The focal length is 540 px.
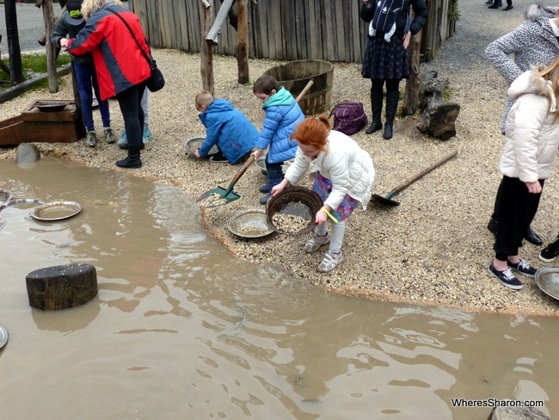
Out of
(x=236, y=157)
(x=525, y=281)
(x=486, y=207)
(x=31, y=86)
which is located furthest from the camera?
(x=31, y=86)

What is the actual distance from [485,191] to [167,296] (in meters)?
3.21

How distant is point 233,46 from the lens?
10859 mm

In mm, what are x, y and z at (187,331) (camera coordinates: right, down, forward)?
(-635, 844, 3764)

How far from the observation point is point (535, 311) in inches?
154

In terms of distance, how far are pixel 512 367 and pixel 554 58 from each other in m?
2.35

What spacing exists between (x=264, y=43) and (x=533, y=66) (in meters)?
7.48

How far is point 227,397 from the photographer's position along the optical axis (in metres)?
3.22

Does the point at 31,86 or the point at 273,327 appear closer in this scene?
the point at 273,327

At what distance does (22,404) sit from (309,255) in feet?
7.96

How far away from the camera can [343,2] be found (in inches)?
373

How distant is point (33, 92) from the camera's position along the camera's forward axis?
889 cm

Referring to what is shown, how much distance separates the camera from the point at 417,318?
3.89 m

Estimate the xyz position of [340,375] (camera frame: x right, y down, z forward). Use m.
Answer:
(0.38, 1.03, 3.38)

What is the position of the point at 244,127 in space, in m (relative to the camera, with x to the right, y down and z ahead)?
(-0.39, -0.93, 6.12)

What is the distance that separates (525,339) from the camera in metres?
3.66

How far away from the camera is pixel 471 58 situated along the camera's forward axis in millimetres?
8961

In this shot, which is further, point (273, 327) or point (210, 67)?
point (210, 67)

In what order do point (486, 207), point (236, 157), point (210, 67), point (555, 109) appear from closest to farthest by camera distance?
point (555, 109) < point (486, 207) < point (236, 157) < point (210, 67)

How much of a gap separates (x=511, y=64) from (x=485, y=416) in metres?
2.62

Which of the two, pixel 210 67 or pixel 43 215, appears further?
pixel 210 67

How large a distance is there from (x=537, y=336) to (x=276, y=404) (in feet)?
6.14

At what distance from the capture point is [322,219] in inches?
153
